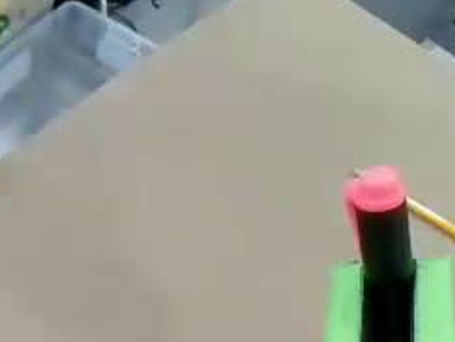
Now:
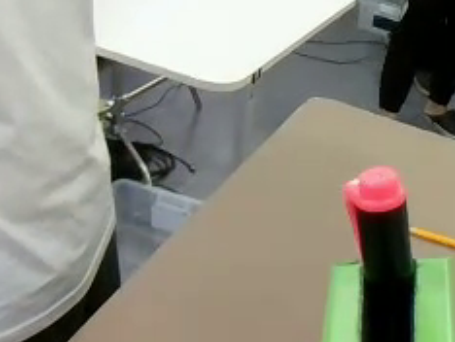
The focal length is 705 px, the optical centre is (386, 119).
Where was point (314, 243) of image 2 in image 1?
[235, 170]
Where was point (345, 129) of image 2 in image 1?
[318, 17]
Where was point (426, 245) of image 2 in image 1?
hidden
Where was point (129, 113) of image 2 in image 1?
out of view
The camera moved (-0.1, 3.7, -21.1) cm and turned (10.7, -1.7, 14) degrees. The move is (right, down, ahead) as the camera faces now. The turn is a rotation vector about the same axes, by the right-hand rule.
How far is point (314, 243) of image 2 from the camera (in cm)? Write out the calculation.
Same point in image 1: (235, 170)
Lens distortion: small
With the camera's turn undone = (235, 170) rotated by (-10.7, 1.7, -14) degrees = (285, 338)
Parallax in y = 338 - 243 = 95 px
Pixels from centre = 338 - 119 = 219 px
Depth = (focal length * move down - pixels from centre * move ahead) / parallax = (705 * 3.7 - 219 * (-21.1)) / 95 = (2608.5 - (-4620.9)) / 95 = 7229.4 / 95 = 76.1 cm
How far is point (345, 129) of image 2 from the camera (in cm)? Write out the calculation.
Same point in image 1: (318, 17)
Lens distortion: small
With the camera's turn undone = (318, 17) rotated by (-10.7, 1.7, -14) degrees = (333, 165)
Parallax in y = 165 - 129 = 36 px
Pixels from centre = 165 - 119 = 46 px
Depth = (focal length * move down - pixels from centre * move ahead) / parallax = (705 * 3.7 - 46 * (-21.1)) / 36 = (2608.5 - (-970.6)) / 36 = 3579.1 / 36 = 99.4 cm
